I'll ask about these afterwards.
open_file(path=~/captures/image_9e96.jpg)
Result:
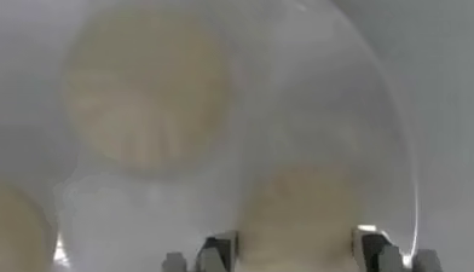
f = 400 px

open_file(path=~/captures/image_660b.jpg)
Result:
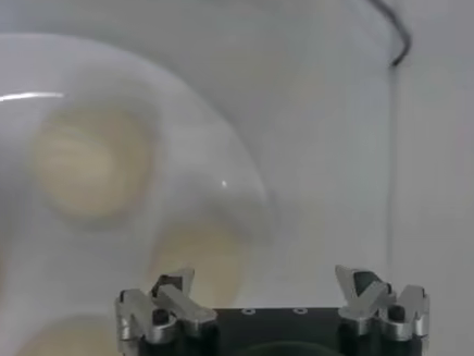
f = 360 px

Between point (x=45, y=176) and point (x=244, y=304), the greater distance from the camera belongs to point (x=244, y=304).
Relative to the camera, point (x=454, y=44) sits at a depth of 42 centimetres.
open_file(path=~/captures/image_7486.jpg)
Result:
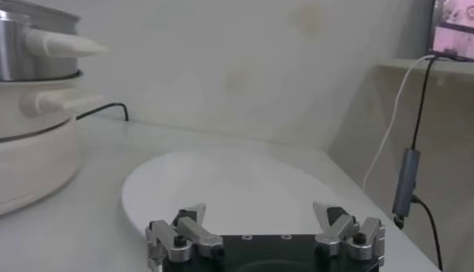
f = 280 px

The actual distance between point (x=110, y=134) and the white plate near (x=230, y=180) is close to 31 centimetres.
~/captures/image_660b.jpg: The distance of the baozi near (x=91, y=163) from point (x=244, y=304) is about 18 centimetres.
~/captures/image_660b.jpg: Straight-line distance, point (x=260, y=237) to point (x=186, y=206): 8 centimetres.
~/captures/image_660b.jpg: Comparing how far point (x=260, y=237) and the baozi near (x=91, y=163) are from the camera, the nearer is the baozi near (x=91, y=163).
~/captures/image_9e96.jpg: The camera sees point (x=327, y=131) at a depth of 25 centimetres.
